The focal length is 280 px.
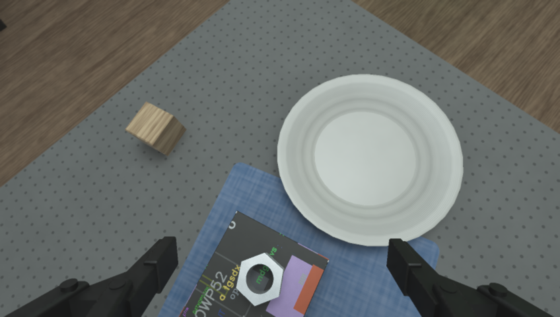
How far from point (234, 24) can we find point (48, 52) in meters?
1.334

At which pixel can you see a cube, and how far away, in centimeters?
(156,128), 31.7 centimeters

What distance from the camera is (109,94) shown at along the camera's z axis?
1.170 meters

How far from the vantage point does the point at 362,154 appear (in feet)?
1.073

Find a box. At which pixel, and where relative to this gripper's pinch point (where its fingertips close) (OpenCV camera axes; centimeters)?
[226, 267], offset (-5.3, 6.7, 15.5)

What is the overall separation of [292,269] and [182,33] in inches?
49.56

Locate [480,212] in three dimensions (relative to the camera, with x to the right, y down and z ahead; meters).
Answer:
(0.216, 0.058, 0.302)

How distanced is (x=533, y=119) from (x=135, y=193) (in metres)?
0.481

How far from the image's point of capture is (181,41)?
0.405m

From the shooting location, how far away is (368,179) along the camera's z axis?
317 mm

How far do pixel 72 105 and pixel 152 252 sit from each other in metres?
1.361

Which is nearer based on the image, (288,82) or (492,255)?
(492,255)

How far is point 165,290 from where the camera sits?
302 mm

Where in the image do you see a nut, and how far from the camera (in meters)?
(247, 285), 0.251 meters

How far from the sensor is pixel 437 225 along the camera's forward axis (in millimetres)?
302

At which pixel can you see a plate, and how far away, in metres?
(370, 160), 0.324 metres

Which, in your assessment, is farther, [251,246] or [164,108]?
[164,108]

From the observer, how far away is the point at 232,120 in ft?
1.180

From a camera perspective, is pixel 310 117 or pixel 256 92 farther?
pixel 256 92

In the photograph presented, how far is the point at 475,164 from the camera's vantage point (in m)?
0.319

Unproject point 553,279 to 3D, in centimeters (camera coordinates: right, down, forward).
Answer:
(27.1, 12.0, 27.8)
